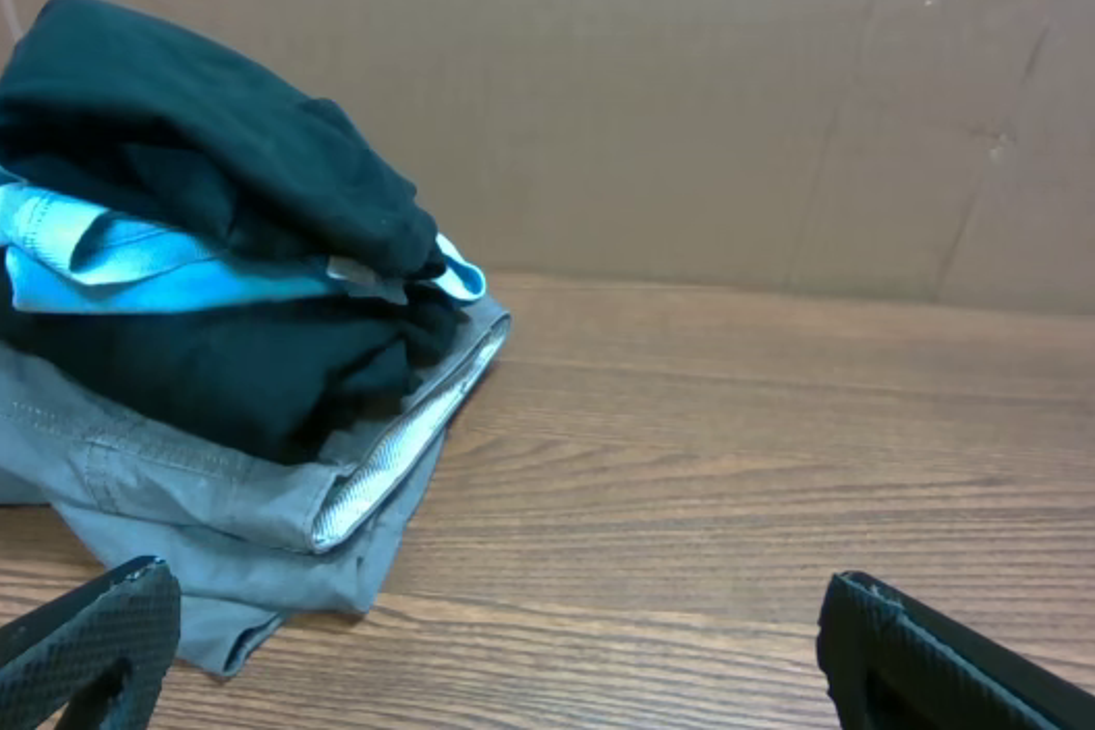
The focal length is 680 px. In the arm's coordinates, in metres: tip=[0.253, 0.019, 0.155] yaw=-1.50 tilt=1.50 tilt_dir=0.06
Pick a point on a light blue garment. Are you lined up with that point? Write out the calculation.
Light blue garment: pixel (98, 262)
Going straight down, the gripper lands: below the image
Offset right in the image ≈ -0.148 m
Offset up in the image ≈ 0.168 m
Image right, in the arm's axes = (cos(yaw), sin(yaw)) = (cos(-1.50), sin(-1.50)) = (0.071, -0.997)
Image up, in the arm's axes = (-sin(yaw), cos(yaw)) = (0.997, 0.071)
Move = offset right × image right + offset up × image up = -0.148 × (0.071, -0.997) + 0.168 × (0.997, 0.071) = (0.157, 0.159) m
New position = tip + move = (0.253, 0.019) + (0.157, 0.159) = (0.410, 0.178) m
Length of the move = √(0.157² + 0.159²) = 0.223 m
Lined up (within 0.02 m)? 0.223 ≥ 0.02, so no
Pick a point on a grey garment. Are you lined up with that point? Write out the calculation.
Grey garment: pixel (274, 534)
Going straight down, the gripper lands: below the image
Offset right in the image ≈ -0.082 m
Offset up in the image ≈ 0.133 m
Image right, in the arm's axes = (cos(yaw), sin(yaw)) = (cos(-1.50), sin(-1.50)) = (0.071, -0.997)
Image up, in the arm's axes = (-sin(yaw), cos(yaw)) = (0.997, 0.071)
Move = offset right × image right + offset up × image up = -0.082 × (0.071, -0.997) + 0.133 × (0.997, 0.071) = (0.127, 0.091) m
New position = tip + move = (0.253, 0.019) + (0.127, 0.091) = (0.380, 0.110) m
Length of the move = √(0.127² + 0.091²) = 0.156 m
Lined up (within 0.02 m)? 0.156 ≥ 0.02, so no
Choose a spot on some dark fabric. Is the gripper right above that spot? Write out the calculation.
Dark fabric: pixel (131, 117)
Going straight down, the gripper lands: below the image
Offset right in the image ≈ -0.127 m
Offset up in the image ≈ 0.171 m
Image right, in the arm's axes = (cos(yaw), sin(yaw)) = (cos(-1.50), sin(-1.50)) = (0.071, -0.997)
Image up, in the arm's axes = (-sin(yaw), cos(yaw)) = (0.997, 0.071)
Move = offset right × image right + offset up × image up = -0.127 × (0.071, -0.997) + 0.171 × (0.997, 0.071) = (0.161, 0.139) m
New position = tip + move = (0.253, 0.019) + (0.161, 0.139) = (0.414, 0.158) m
Length of the move = √(0.161² + 0.139²) = 0.213 m
Lined up (within 0.02 m)? 0.213 ≥ 0.02, so no
